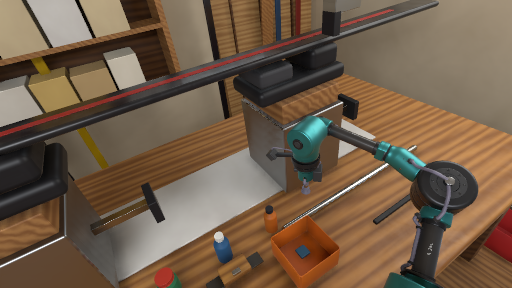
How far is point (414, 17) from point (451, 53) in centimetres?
37.2

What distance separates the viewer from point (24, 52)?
1.527 m

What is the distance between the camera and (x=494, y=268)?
5.179 feet

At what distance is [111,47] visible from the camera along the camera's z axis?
1.953m

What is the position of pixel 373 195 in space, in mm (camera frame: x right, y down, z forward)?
(485, 213, 1097)

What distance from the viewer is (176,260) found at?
3.163 feet

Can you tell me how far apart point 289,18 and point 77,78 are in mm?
1973

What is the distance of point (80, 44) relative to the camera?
164.6 cm

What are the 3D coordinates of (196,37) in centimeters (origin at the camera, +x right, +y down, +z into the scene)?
(-53.4, -95.6, 238.6)

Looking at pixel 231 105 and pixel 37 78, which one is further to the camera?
pixel 231 105

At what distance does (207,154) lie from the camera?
1.442m

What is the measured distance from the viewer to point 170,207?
115.4cm

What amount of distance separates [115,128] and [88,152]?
1.028 ft

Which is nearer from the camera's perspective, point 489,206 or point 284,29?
point 489,206

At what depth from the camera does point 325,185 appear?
1.170 m

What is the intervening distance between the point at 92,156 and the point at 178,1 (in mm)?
1546

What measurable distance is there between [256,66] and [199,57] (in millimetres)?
1806

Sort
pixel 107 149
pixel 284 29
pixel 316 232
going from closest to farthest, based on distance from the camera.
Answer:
pixel 316 232 → pixel 107 149 → pixel 284 29

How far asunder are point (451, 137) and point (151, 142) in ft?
7.872

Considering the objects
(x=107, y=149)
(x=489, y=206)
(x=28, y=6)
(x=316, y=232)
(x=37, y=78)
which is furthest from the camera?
(x=107, y=149)

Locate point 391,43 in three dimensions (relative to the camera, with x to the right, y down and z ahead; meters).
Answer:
(1.107, -0.821, 2.173)

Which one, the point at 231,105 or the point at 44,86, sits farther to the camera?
the point at 231,105

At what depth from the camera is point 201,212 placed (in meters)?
1.112
